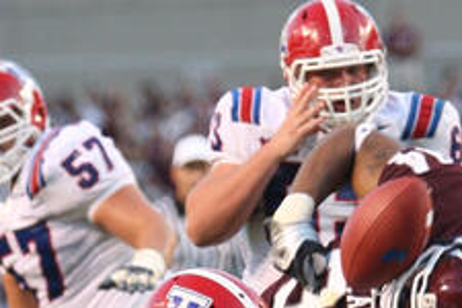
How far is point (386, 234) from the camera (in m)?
10.44
